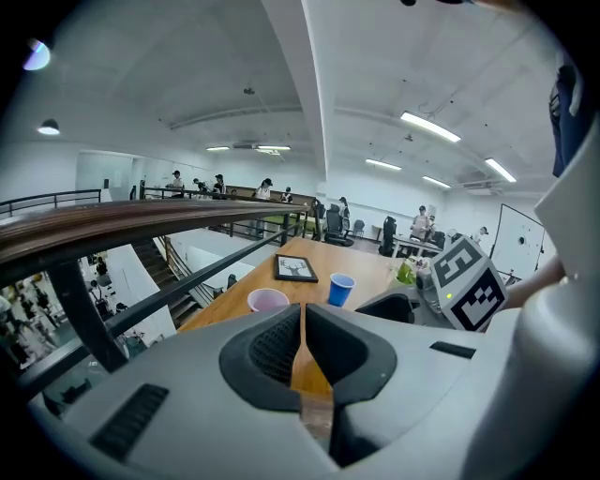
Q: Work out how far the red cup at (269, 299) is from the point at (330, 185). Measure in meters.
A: Approximately 5.79 m.
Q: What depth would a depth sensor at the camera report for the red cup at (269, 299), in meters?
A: Approximately 0.27 m.
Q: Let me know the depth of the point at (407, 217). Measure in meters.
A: Approximately 5.09 m.
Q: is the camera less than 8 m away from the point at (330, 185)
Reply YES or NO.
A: YES.
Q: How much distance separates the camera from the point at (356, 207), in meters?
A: Approximately 5.45 m.
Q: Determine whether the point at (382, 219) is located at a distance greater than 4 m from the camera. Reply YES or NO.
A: YES.
